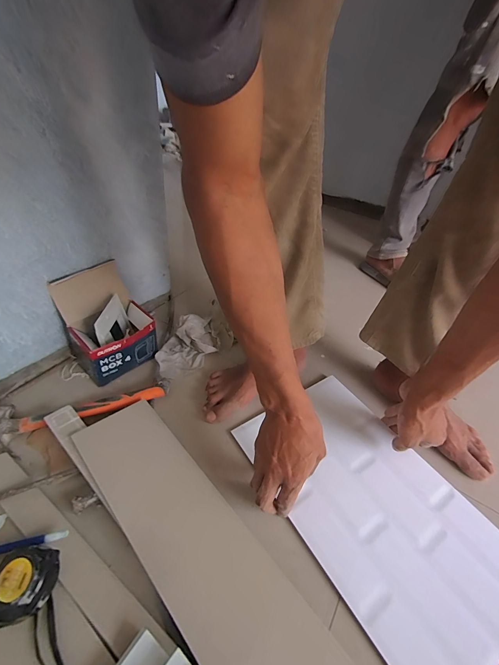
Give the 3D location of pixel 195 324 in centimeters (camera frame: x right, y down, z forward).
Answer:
(-11.9, -1.7, 68.2)

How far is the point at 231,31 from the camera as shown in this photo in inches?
7.07

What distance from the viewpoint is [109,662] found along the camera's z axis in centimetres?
31.1

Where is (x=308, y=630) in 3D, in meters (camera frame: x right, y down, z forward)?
(0.073, 0.370, 0.388)

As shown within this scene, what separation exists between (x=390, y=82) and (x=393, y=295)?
1136 millimetres

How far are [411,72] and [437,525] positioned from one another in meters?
1.478

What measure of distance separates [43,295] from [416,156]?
0.927 meters

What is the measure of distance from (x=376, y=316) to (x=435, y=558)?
37.6 cm

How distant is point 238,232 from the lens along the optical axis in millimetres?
287

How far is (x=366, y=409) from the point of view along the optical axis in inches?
23.36

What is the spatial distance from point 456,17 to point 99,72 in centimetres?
128.3

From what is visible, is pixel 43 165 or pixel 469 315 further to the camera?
pixel 43 165

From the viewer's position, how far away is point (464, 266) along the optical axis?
430mm

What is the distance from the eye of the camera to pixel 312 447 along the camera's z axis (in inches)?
15.24

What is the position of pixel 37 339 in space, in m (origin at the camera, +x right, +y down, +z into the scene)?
(-0.374, 0.013, 0.549)

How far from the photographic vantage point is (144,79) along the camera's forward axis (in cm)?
51.4

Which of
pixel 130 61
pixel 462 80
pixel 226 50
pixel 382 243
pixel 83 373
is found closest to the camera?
pixel 226 50

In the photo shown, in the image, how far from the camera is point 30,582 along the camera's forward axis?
316mm

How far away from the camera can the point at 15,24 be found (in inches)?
14.37

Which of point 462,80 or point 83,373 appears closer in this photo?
point 83,373

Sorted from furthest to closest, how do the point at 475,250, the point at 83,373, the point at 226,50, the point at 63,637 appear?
the point at 83,373 → the point at 475,250 → the point at 63,637 → the point at 226,50

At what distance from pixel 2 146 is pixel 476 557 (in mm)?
841

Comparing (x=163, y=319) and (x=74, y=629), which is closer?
(x=74, y=629)
